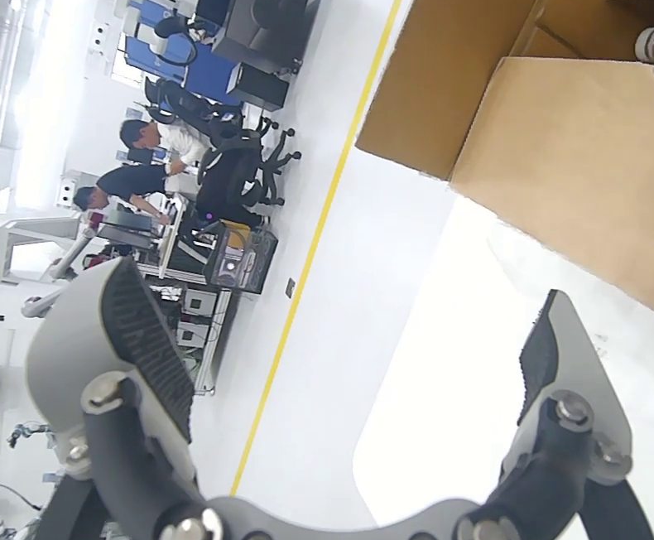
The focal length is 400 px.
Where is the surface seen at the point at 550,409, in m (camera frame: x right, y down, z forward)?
(0.047, 0.029, 0.080)

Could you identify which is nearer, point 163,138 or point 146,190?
point 163,138

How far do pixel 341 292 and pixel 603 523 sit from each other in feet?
6.509

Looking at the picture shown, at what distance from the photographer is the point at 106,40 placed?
560.9 centimetres

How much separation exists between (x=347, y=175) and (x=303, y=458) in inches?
61.29

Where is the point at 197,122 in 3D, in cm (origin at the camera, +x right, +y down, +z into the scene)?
(-91.3, -104.1, 281.0)

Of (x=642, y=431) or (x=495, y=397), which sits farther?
(x=495, y=397)

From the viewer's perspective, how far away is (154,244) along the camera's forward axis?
3.231 metres

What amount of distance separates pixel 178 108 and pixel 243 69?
2.939 ft

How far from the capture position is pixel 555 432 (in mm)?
76

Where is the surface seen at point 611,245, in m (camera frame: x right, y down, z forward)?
(0.164, -0.014, 0.217)

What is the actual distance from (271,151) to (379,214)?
1852mm

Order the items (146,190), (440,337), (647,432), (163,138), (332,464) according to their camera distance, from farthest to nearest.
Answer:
1. (146,190)
2. (163,138)
3. (332,464)
4. (440,337)
5. (647,432)

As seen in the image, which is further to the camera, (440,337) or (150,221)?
(150,221)

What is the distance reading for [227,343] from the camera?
3.586 meters

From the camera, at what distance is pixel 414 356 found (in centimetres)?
60.3

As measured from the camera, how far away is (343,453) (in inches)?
69.70

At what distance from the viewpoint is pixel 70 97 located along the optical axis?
6184 millimetres

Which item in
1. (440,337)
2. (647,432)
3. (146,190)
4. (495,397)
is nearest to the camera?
(647,432)

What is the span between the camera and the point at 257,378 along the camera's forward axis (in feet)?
9.325

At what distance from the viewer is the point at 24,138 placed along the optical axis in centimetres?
623.2

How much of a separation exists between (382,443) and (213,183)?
2.711 metres

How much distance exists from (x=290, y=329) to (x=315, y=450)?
2.542ft
